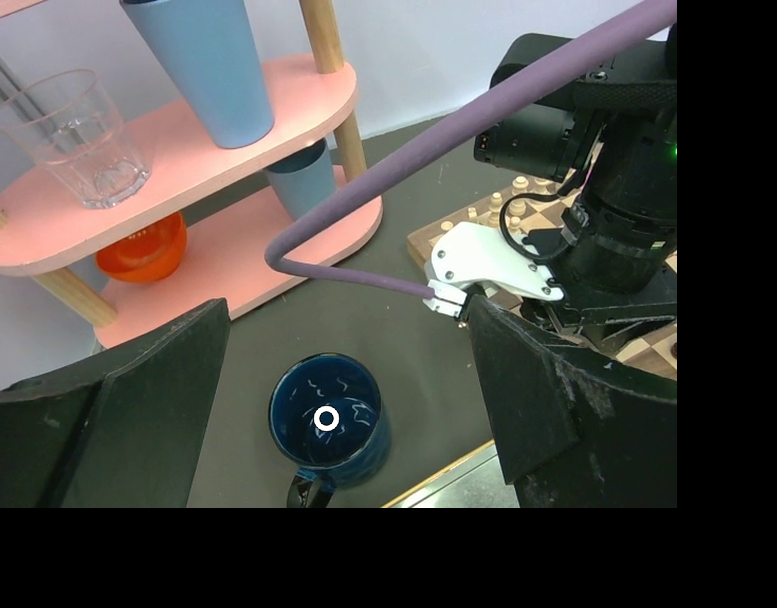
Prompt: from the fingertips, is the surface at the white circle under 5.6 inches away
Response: Nope

